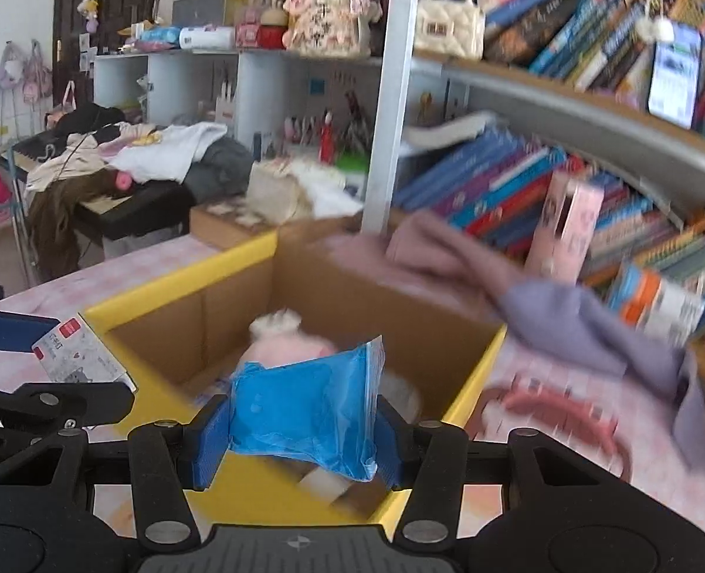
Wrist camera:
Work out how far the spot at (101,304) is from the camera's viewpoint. 10.7 inches
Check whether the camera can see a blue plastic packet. yes
